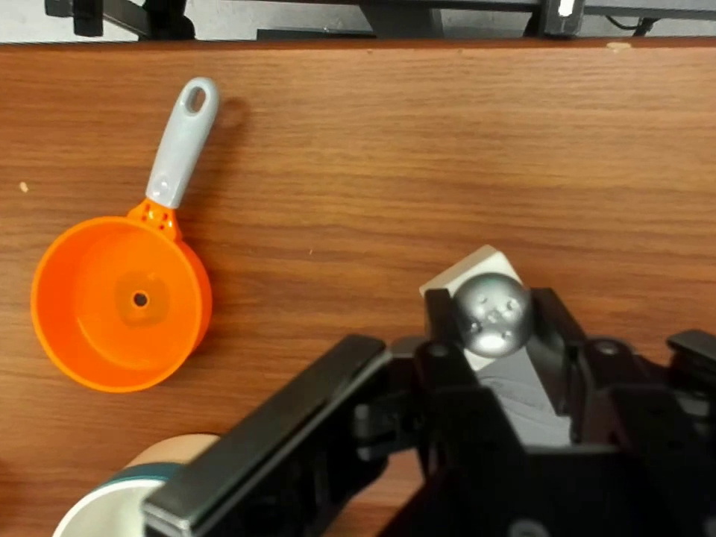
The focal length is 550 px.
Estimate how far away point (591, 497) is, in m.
0.086
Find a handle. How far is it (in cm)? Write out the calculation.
Location: (189, 121)
Opposite edges: (158, 204), (207, 78)
Span in the image = sqrt((207 - 158)^2 + (204 - 78)^2) = 135 px
True span: about 6.5 cm
Depth = focal length * true span / span in the image = 550 * 6.5 / 135 = 26.5 cm
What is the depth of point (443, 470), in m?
0.091
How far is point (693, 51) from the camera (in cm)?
25.2
